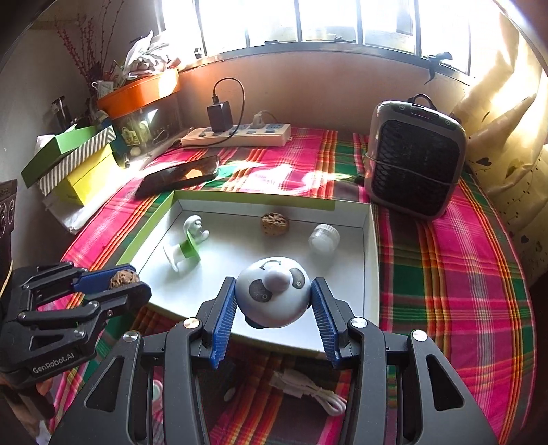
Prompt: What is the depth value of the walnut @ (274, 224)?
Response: ~20.6 cm

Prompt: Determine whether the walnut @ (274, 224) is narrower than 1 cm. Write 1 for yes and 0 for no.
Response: 0

